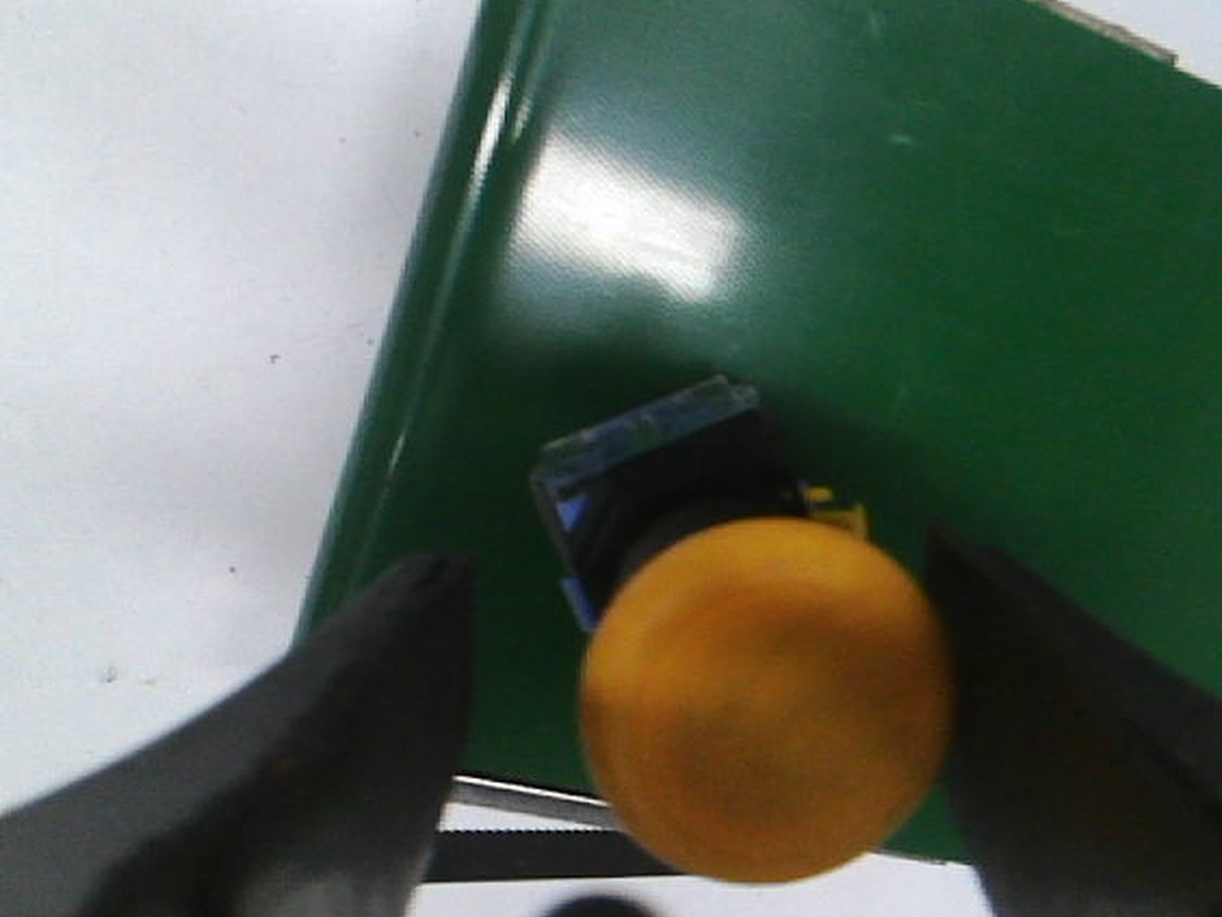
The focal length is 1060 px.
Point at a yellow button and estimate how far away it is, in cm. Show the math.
Position in the image: (768, 683)
Edge pixels: (581, 700), (952, 700)
Apparent size = 952 - 581 = 371 px
True size ≈ 4.0 cm
Depth = focal length * true size / apparent size = 1060 * 4.0 / 371 = 11.4 cm
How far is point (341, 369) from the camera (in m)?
0.228
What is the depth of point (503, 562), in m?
0.174
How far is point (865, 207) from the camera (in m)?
0.175
